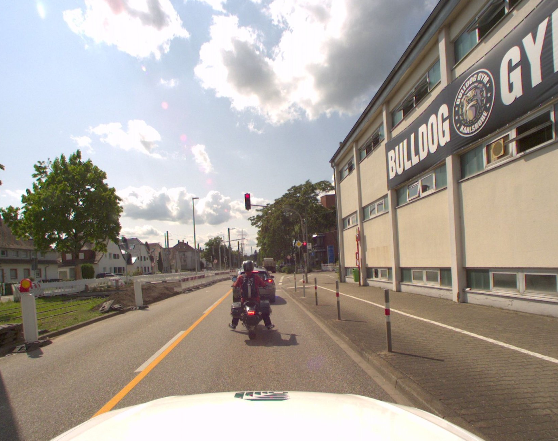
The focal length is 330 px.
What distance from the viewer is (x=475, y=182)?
30.7ft

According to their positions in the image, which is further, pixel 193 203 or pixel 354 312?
pixel 193 203

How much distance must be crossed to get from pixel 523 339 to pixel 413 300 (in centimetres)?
564

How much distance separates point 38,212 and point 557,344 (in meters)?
28.1

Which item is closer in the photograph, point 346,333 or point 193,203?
point 346,333

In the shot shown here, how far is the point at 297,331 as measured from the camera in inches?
286

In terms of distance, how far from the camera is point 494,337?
5.52 metres

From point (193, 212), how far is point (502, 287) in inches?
1123

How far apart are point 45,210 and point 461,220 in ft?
85.6

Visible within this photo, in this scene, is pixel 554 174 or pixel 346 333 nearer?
pixel 346 333

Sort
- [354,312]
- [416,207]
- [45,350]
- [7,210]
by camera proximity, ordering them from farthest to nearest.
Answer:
[7,210] > [416,207] > [354,312] > [45,350]

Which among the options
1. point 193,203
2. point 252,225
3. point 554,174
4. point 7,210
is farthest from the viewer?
point 252,225

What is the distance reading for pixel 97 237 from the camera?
28390 millimetres

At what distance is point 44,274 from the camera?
48.0 metres

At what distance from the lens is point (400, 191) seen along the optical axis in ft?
46.1

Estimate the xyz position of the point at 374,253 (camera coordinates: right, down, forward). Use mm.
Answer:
(4723, 1677, 16709)

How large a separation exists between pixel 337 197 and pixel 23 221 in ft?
72.4

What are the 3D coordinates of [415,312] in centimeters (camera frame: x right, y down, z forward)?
(347, 236, 844)

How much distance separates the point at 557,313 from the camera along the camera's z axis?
265 inches

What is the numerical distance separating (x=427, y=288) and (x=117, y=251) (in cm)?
6745

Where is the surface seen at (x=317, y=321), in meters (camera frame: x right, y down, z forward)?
(1.00, 2.65, 8.44)

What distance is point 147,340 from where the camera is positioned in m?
6.58

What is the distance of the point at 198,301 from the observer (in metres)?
14.4
